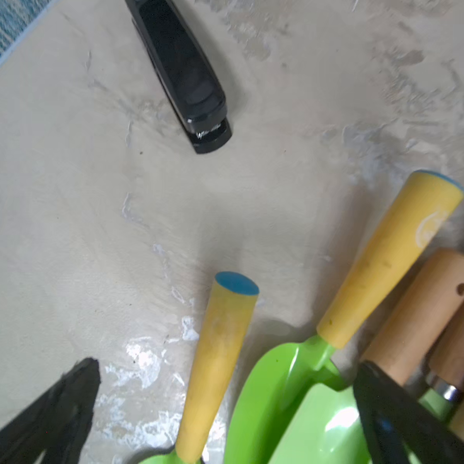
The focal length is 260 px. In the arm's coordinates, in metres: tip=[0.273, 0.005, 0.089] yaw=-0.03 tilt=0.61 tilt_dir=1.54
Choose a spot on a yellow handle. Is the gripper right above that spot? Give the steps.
Yellow handle: at (429, 197)
Where the gripper would land: (232, 341)
Offset right in the image ≈ 0.098 m
Offset up in the image ≈ 0.068 m
Image right, in the arm's axes = (cos(yaw), sin(yaw)) = (cos(-0.03), sin(-0.03)) = (1.000, -0.030)
Image up, in the arm's axes = (-sin(yaw), cos(yaw)) = (0.030, 1.000)
Move = offset right × image right + offset up × image up = 0.098 × (1.000, -0.030) + 0.068 × (0.030, 1.000) = (0.100, 0.065) m
New position = tip + move = (0.273, 0.005) + (0.100, 0.065) = (0.373, 0.070) m
Length of the move = √(0.100² + 0.065²) = 0.119 m
Lined up (within 0.02 m)? 0.119 ≥ 0.02, so no
